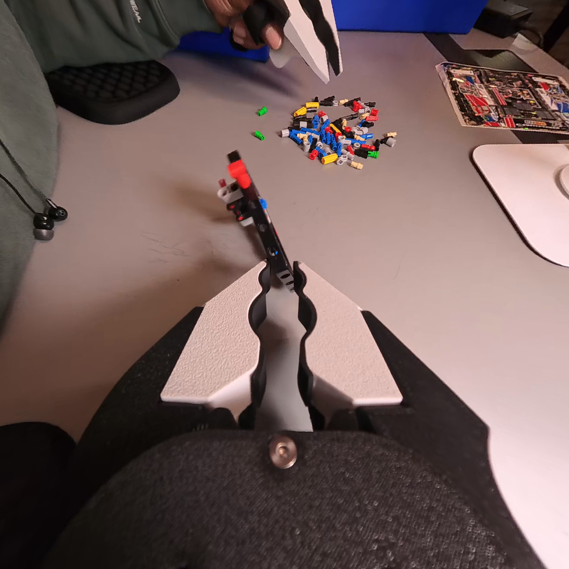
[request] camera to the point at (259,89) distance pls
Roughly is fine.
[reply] 33 centimeters.
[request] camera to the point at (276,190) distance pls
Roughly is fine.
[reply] 24 centimeters.
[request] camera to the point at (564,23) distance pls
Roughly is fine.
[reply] 143 centimeters.
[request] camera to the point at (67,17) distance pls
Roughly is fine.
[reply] 25 centimeters.
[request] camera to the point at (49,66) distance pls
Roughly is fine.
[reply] 28 centimeters.
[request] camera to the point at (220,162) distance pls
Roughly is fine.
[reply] 25 centimeters.
